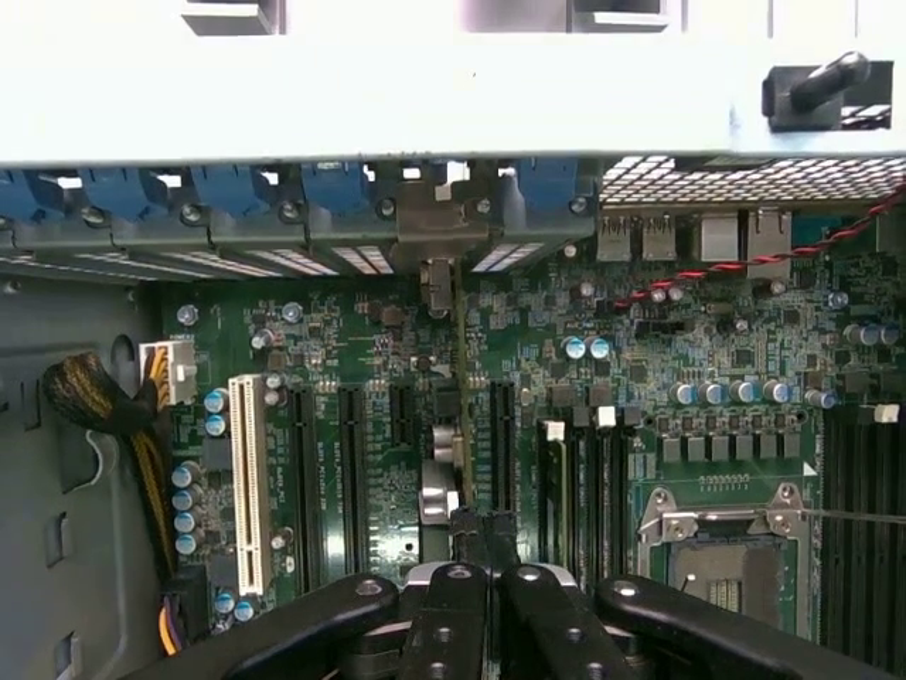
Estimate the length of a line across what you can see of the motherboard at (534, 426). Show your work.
Real size: about 27.4 cm
Edge pixels: (174, 420), (825, 431)
Apparent size = sqrt((825 - 174)^2 + (431 - 420)^2) = 651 px
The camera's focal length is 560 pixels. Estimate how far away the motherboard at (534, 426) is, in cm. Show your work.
Distance from the camera = focal length * real size / apparent size = 560 * 27.4 / 651 = 23.6 cm
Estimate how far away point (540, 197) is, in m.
0.112
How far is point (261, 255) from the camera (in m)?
0.143
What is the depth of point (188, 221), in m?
0.115
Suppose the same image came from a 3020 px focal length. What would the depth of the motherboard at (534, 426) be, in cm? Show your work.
Distance from the camera = focal length * real size / apparent size = 3020 * 27.4 / 651 = 127.1 cm
